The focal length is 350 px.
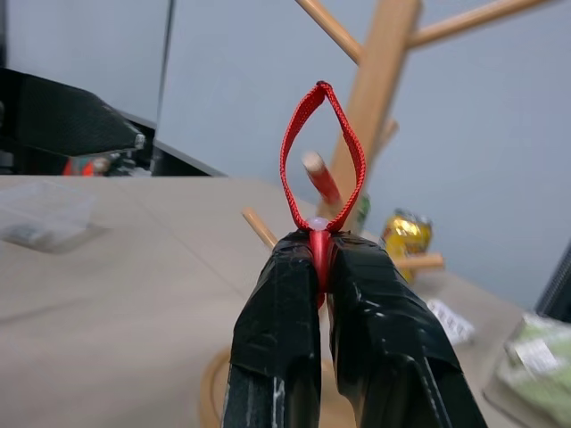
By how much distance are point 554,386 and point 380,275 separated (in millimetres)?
339

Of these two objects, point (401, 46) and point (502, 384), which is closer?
point (401, 46)

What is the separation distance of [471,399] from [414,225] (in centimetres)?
44.3

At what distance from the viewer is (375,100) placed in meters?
0.162

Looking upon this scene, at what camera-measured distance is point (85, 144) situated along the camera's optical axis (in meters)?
0.120

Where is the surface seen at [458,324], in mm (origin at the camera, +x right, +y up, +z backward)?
(217, -135, -427)

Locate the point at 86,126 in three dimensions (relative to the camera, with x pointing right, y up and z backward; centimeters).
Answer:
(-6.7, 3.0, -12.0)

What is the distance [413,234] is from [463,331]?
0.131 metres

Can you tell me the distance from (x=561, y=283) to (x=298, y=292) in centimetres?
82.2

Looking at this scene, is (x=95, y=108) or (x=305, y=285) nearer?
(x=305, y=285)

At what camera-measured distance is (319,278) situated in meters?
0.085

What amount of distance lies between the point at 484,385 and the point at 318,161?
1.182 ft

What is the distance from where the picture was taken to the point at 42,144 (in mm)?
120

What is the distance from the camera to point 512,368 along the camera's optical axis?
0.316m

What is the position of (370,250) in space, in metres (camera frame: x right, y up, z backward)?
(0.020, -0.008, -0.079)

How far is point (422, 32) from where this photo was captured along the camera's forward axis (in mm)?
173

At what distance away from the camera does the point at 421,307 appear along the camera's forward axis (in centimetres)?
6.4

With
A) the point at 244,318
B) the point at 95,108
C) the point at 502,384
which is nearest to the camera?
the point at 244,318

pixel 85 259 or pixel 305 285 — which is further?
pixel 85 259

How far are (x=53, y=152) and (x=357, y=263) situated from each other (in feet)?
0.360

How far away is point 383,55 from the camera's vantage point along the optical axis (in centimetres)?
15.7

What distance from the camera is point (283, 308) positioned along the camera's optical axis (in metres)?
0.062

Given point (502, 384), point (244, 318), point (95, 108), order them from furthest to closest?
point (502, 384) → point (95, 108) → point (244, 318)
